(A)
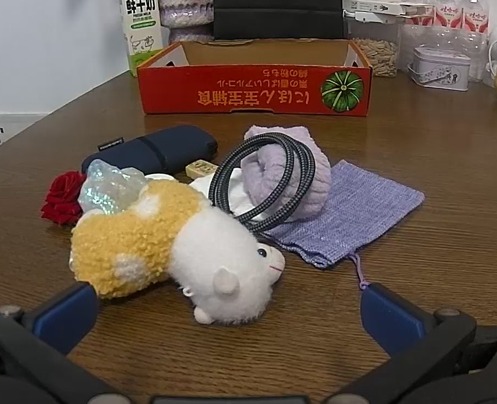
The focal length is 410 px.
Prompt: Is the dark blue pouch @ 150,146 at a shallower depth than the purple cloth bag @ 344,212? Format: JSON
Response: {"value": false}

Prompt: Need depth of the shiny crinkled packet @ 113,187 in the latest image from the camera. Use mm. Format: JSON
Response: {"value_mm": 288}

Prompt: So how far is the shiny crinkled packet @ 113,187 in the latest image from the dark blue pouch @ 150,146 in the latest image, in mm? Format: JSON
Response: {"value_mm": 120}

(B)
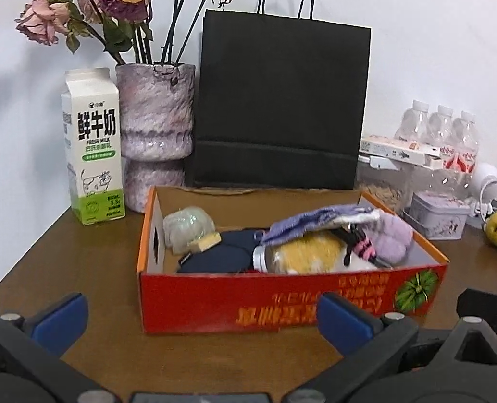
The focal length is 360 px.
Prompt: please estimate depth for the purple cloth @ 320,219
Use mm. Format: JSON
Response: {"value_mm": 361}

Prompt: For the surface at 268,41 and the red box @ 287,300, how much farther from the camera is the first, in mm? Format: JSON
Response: {"value_mm": 167}

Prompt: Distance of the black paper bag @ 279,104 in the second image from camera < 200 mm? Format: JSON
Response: {"value": false}

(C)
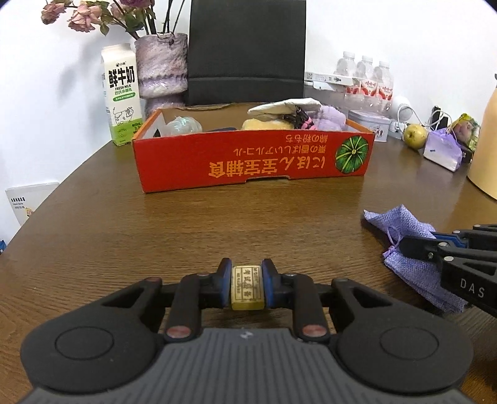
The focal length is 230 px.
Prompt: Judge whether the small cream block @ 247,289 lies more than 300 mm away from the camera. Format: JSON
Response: {"value": false}

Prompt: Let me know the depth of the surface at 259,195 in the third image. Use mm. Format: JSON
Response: {"value_mm": 269}

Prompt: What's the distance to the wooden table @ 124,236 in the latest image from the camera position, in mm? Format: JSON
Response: {"value_mm": 205}

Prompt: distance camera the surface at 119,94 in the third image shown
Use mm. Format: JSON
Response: {"value_mm": 390}

